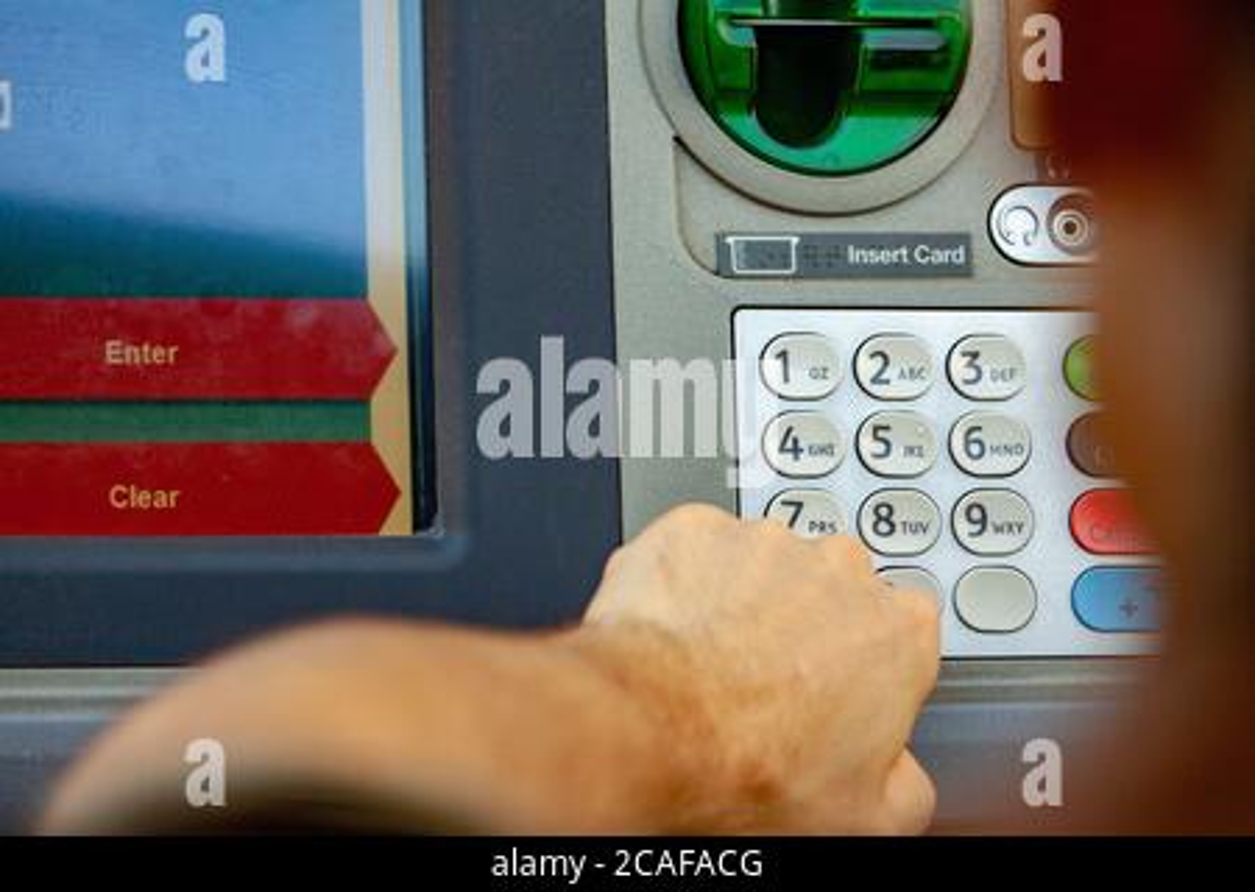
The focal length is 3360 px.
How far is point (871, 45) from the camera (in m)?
0.773
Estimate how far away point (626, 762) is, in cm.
58.3
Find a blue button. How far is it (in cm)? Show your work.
Location: (1119, 600)
Edges: (1072, 600), (1161, 600)
Size in pixels = 1161 - 1072 = 89 px
Physical size ~ 2.1 cm
Depth = focal length * physical size / size in pixels = 3360 * 2.1 / 89 = 79.3 cm
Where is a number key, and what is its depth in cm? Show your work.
Location: (807, 514)
Edges: (771, 505), (843, 522)
Size in pixels = sqrt((843 - 771)**2 + (522 - 505)**2) = 74 px
Physical size ~ 1.7 cm
Depth = focal length * physical size / size in pixels = 3360 * 1.7 / 74 = 77.2 cm
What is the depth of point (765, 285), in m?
0.774
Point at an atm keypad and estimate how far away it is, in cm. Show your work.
Location: (955, 466)
Edges: (737, 316), (1155, 611)
Size in pixels = sqrt((1155 - 737)**2 + (611 - 316)**2) = 512 px
Physical size ~ 11.8 cm
Depth = focal length * physical size / size in pixels = 3360 * 11.8 / 512 = 77.4 cm
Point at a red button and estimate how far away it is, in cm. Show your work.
Location: (1108, 525)
Edges: (1075, 505), (1153, 550)
Size in pixels = sqrt((1153 - 1075)**2 + (550 - 505)**2) = 90 px
Physical size ~ 2.1 cm
Depth = focal length * physical size / size in pixels = 3360 * 2.1 / 90 = 78.4 cm
